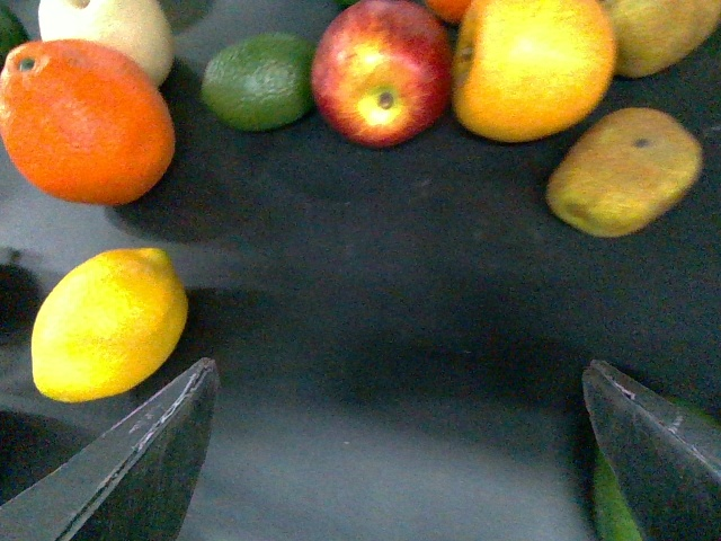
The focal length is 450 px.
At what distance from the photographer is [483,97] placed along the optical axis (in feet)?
0.758

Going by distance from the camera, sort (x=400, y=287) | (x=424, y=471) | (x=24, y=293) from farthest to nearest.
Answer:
(x=24, y=293), (x=400, y=287), (x=424, y=471)

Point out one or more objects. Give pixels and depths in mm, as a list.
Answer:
- yellow-orange fruit (531,61): 214 mm
- red apple (383,69): 229 mm
- lemon (108,325): 210 mm
- brownish fruit (626,169): 206 mm

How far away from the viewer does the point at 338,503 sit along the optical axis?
0.212 meters

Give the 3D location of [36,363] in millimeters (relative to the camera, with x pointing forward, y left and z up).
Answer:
(207, 151, -41)

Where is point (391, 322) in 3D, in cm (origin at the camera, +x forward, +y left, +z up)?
(23.8, -1.6, -2.5)

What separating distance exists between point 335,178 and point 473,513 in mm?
195

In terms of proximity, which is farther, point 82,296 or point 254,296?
point 254,296

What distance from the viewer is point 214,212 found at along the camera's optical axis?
284 millimetres

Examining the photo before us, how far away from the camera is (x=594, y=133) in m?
0.220

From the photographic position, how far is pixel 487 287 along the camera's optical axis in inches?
9.26

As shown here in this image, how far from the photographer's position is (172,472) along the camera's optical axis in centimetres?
8.0

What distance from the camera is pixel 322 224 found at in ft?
0.876

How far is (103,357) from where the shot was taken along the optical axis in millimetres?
208

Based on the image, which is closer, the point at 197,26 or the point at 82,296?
the point at 82,296

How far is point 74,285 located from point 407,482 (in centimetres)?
18.6

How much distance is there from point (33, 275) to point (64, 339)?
0.121 meters

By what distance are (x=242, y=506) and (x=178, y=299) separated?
0.109 m
